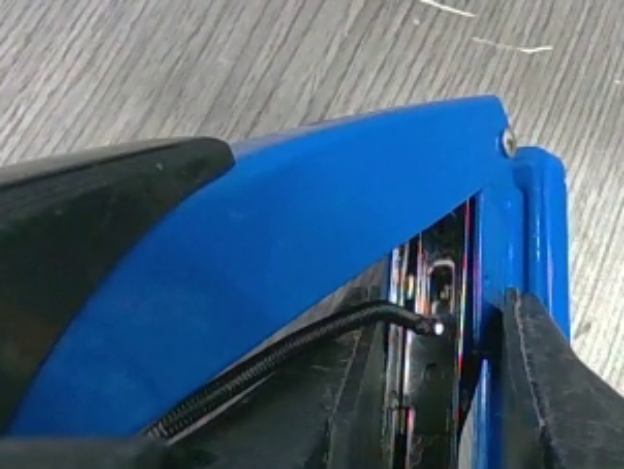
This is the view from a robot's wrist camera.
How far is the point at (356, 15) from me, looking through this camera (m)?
Roughly 0.200 m from the viewpoint.
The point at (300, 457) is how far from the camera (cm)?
It's roughly 7.3 cm from the lens.
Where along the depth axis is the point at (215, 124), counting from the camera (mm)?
Approximately 192 mm.
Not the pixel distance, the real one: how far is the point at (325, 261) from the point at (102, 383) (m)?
It comes to 0.036 m.
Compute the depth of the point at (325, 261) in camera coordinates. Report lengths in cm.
Somewhere near 9.9 cm.
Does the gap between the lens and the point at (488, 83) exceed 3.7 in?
yes
